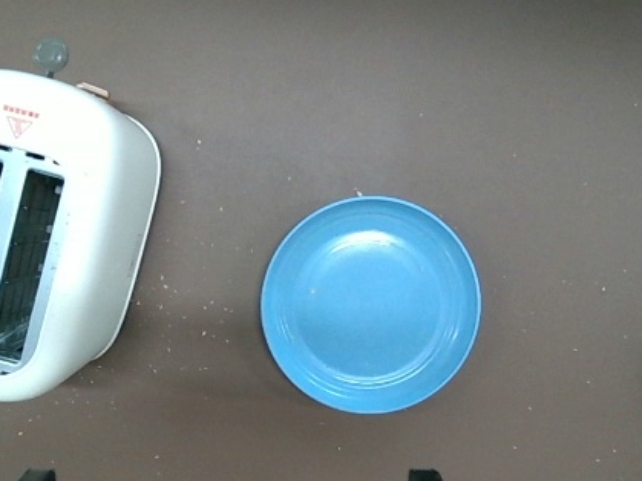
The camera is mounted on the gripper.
Operator: Compute the depth of point (2, 445) in camera coordinates.
Options: 53.3 centimetres | 84.6 centimetres
Robot: 53.3 centimetres
Operator: Tell me how far into the scene point (501, 144) sits, measured from the camera.
Options: 90.7 centimetres | 36.2 centimetres | 143.4 centimetres | 57.3 centimetres
Robot: 57.3 centimetres
Operator: What's the camera's distance to point (460, 106)?
Options: 34.9 centimetres | 56.7 centimetres | 21.5 centimetres | 13.2 centimetres
Robot: 56.7 centimetres
Operator: What distance is point (294, 418) from the camera at?
Options: 56.2 centimetres | 34.1 centimetres
Robot: 56.2 centimetres
Operator: Length of the straight line joining point (501, 144) and point (2, 445)?
Options: 101.0 centimetres | 55.1 centimetres
Robot: 55.1 centimetres
Operator: Relative to the camera, is point (370, 238) farther off than point (34, 101)?
Options: Yes | No
Robot: Yes
